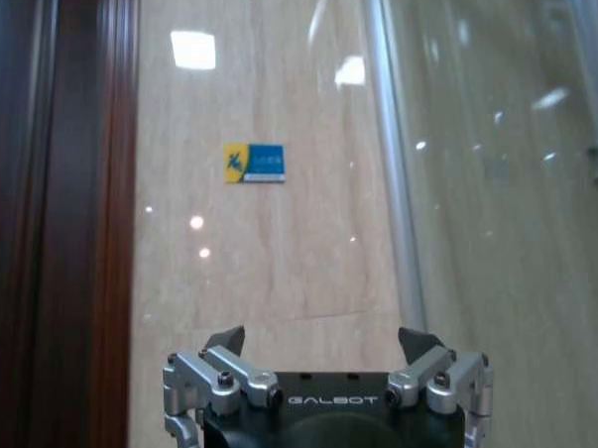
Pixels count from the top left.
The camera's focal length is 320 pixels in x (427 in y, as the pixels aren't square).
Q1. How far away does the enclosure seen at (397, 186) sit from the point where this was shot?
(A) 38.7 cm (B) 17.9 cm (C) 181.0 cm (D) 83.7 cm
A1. (D)

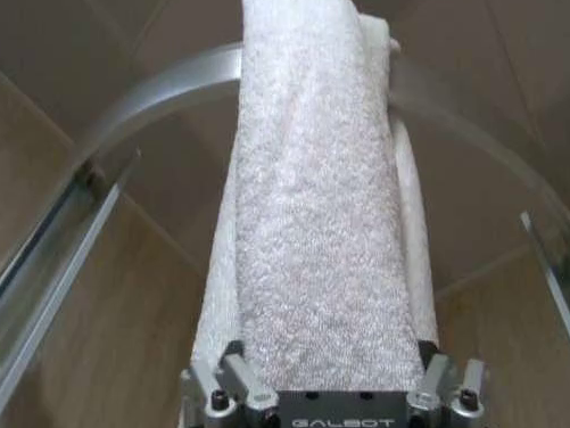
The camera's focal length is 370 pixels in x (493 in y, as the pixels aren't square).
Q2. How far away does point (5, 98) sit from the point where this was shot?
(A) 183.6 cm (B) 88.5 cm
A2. (B)

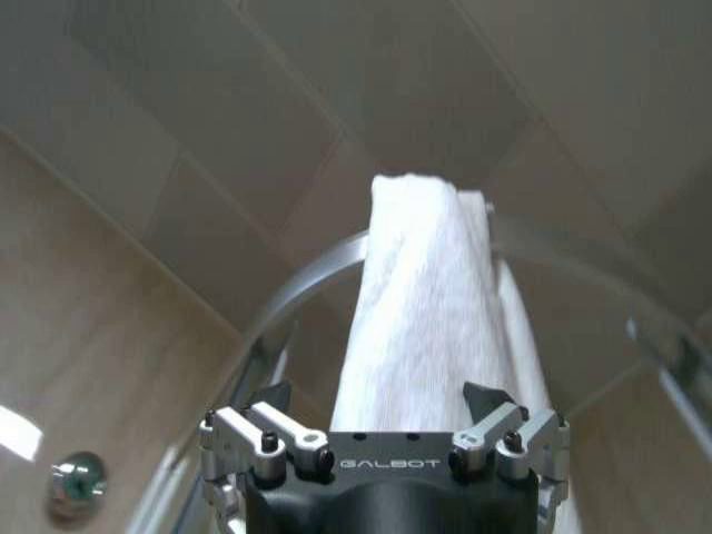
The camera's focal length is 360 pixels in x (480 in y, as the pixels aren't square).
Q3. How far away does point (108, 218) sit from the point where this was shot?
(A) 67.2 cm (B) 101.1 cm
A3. (B)

